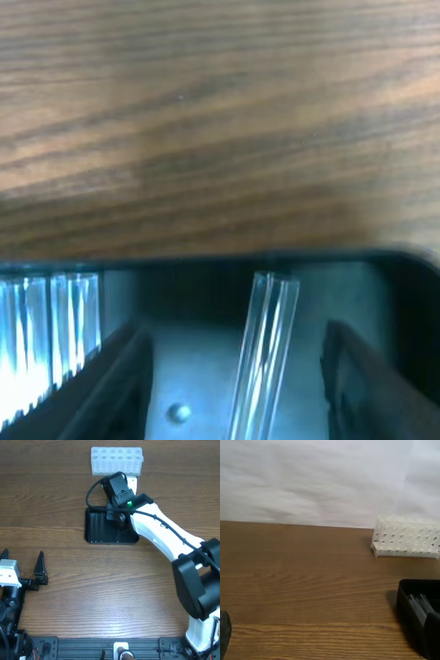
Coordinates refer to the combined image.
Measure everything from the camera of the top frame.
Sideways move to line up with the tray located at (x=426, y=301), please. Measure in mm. To be in line with the tray located at (x=426, y=301), the fingertips should slide 60 mm to the right.
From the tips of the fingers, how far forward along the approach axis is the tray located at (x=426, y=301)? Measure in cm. Along the tool axis, the tray located at (x=426, y=301) sits beyond the tool tip by 3.6 cm.
